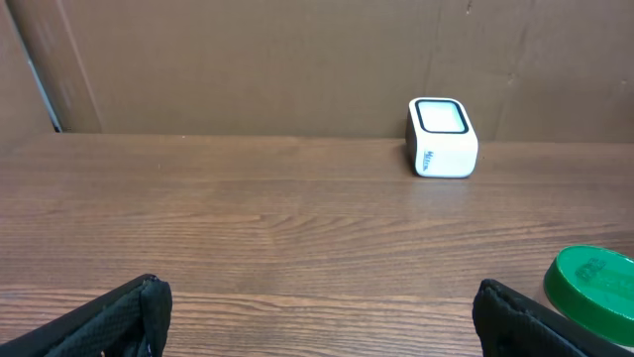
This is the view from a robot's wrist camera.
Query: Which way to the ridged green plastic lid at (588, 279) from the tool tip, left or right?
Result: right
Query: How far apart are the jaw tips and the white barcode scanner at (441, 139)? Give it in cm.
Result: 42.8
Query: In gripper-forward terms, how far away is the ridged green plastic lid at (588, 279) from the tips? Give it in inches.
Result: 3.6
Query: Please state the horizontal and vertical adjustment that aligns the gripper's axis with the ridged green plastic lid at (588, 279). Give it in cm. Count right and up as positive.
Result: 18.2, -8.1
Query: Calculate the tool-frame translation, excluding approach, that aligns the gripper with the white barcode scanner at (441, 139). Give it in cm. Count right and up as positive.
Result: 18.1, -8.2
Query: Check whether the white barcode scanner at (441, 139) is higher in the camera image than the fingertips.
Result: yes
